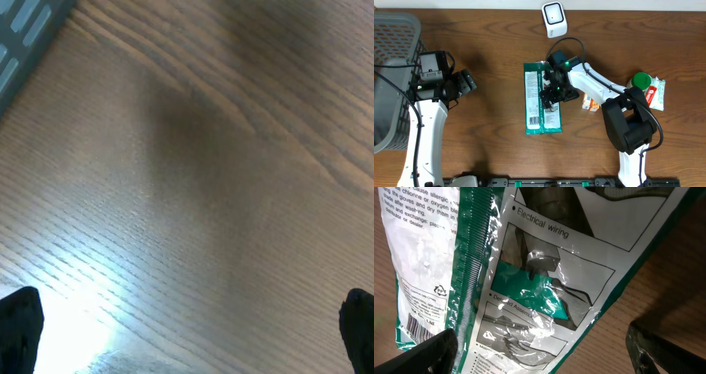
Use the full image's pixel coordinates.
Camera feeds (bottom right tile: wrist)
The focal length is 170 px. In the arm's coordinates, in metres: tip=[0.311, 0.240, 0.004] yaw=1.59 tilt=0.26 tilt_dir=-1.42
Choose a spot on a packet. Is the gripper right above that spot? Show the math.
Packet: pixel (529, 276)
Spot straight below the gripper: (540, 334)
Error right in the image ≈ -0.006 m
Error up in the image ≈ 0.039 m
Image right, in the arm's axes = (cos(yaw), sin(yaw)) = (cos(1.59), sin(1.59)) = (-0.019, 1.000)
Image up, in the arm's axes = (-sin(yaw), cos(yaw)) = (-1.000, -0.019)
Move = error right × image right + error up × image up = -0.006 × (-0.019, 1.000) + 0.039 × (-1.000, -0.019) = (-0.039, -0.007) m
Target = tip + move = (0.311, 0.240) + (-0.039, -0.007) = (0.272, 0.233) m
Distance to move = √((-0.039)² + (-0.007)²) = 0.040 m
Lined up (within 0.02 m)? 0.040 ≥ 0.02, so no
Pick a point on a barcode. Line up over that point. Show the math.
Barcode: pixel (419, 324)
Spot straight below the gripper: (540, 334)
Error right in the image ≈ -0.092 m
Error up in the image ≈ -0.011 m (measured parallel to the ground, though from here the point appears above the landing spot)
Image right, in the arm's axes = (cos(yaw), sin(yaw)) = (cos(1.59), sin(1.59)) = (-0.019, 1.000)
Image up, in the arm's axes = (-sin(yaw), cos(yaw)) = (-1.000, -0.019)
Move = error right × image right + error up × image up = -0.092 × (-0.019, 1.000) + (-0.011) × (-1.000, -0.019) = (0.013, -0.092) m
Target = tip + move = (0.311, 0.240) + (0.013, -0.092) = (0.324, 0.148) m
Distance to move = √(0.013² + (-0.092)²) = 0.093 m
Already lined up (within 0.02 m)? 0.093 ≥ 0.02, so no
